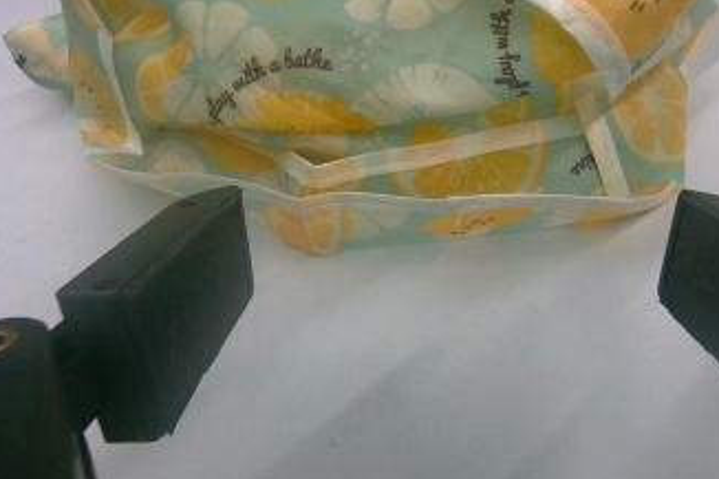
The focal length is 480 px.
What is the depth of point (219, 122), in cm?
13.9
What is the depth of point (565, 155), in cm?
15.5
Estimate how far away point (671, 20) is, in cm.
11.2
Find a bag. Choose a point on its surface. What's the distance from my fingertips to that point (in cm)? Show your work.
Where the fingertips would meet: pixel (466, 233), depth ~ 11.2 cm
Bag: pixel (424, 100), depth ~ 13.0 cm
Forward = object depth - fingertip depth = 13.0 - 11.2 = 1.8 cm
Right of the fingertips ~ -1.0 cm
Down from the fingertips ~ -3.6 cm
Total distance = sqrt(forward**2 + right**2 + down**2) = sqrt(1.8**2 + (-1.0)**2 + (-3.6)**2) = 4.1 cm
